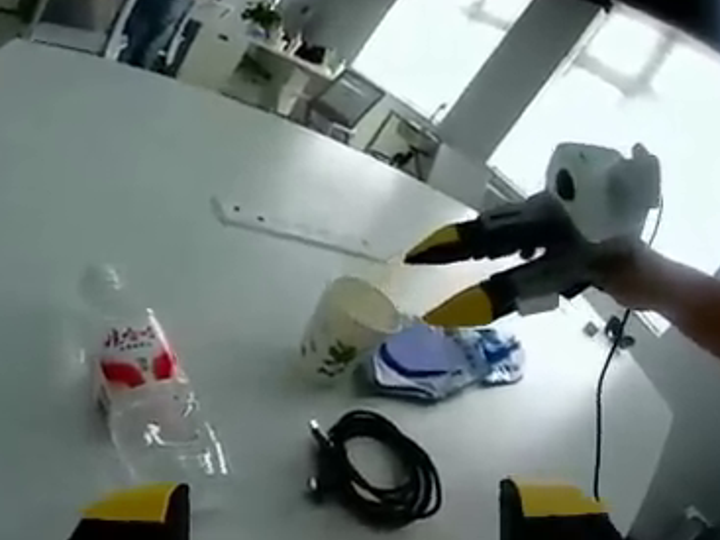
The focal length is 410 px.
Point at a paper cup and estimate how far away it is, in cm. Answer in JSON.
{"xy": [352, 328], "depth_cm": 32.4}
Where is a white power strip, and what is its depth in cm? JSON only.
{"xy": [295, 228], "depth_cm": 56.5}
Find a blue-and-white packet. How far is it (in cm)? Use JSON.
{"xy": [442, 358], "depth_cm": 49.7}
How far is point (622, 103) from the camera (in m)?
2.067
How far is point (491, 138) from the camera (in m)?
2.807
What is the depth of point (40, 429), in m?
0.188
